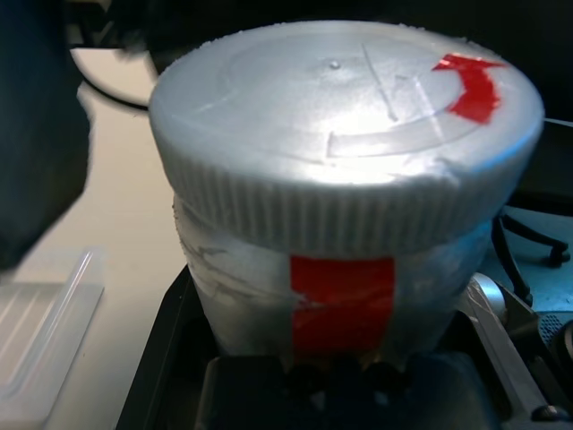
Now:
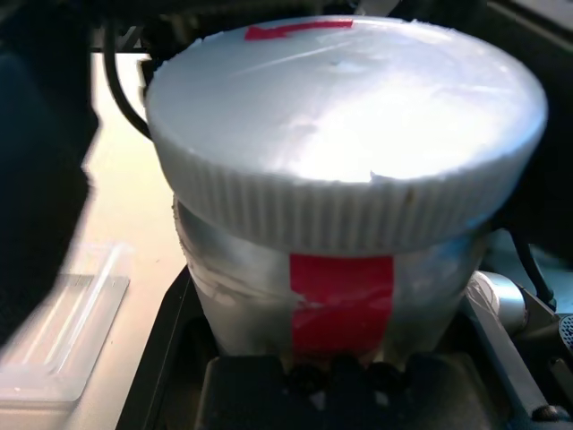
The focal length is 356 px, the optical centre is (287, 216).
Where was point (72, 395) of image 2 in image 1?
[38, 415]
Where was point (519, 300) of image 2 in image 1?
[500, 298]
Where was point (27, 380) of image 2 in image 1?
out of view
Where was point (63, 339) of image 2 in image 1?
[29, 354]
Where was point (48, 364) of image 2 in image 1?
[12, 382]
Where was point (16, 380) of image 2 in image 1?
out of view
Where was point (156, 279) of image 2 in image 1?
[131, 285]
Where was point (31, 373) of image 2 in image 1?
out of view
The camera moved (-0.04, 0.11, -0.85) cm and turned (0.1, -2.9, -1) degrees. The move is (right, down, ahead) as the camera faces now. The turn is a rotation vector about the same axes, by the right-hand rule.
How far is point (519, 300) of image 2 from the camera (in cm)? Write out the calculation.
In image 1: (500, 298)
Lens distortion: small
Corrected for the turn = (500, 298) rotated by (-0.1, 2.9, 1) degrees = (524, 305)
Disparity in x = 524 - 519 = 5 px, too small to triangulate
Depth ≈ 34.7 cm
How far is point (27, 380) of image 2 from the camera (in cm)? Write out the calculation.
In image 1: out of view, so can't triangulate
Depth ≈ 19.8 cm
